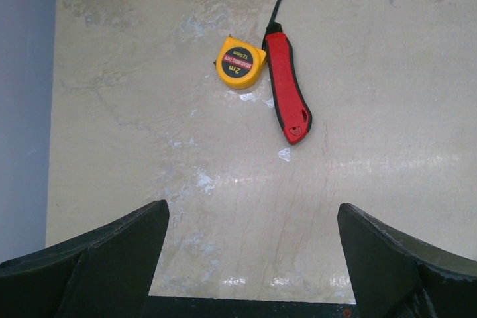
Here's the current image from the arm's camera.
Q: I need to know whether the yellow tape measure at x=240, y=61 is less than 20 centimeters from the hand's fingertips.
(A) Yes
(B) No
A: (B) No
